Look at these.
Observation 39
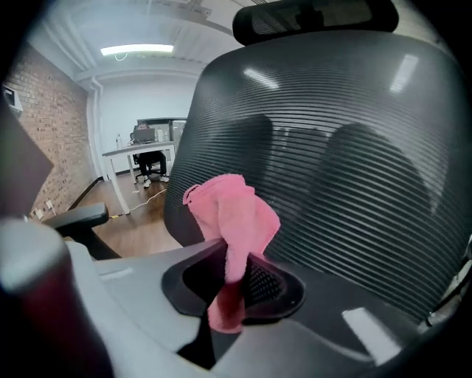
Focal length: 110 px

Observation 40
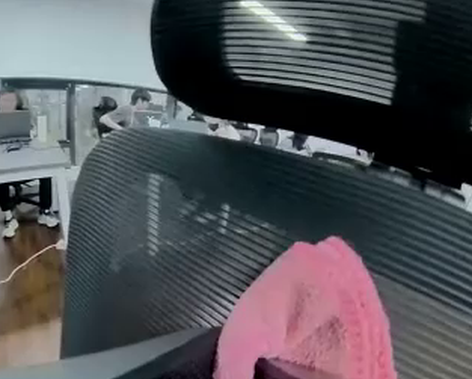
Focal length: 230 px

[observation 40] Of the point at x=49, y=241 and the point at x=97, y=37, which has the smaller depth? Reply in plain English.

When the point at x=49, y=241 and the point at x=97, y=37 are compared by distance to the camera, the closer is the point at x=49, y=241.

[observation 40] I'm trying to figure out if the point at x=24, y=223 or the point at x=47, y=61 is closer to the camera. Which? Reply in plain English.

In the depth comparison of the point at x=24, y=223 and the point at x=47, y=61, the closer one is the point at x=24, y=223.

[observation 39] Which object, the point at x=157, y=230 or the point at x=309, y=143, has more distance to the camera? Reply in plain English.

Of the point at x=157, y=230 and the point at x=309, y=143, the more remote from the camera is the point at x=157, y=230.

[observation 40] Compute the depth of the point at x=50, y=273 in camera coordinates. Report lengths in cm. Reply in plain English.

The z-distance from the camera to the point at x=50, y=273 is 116.3 cm.

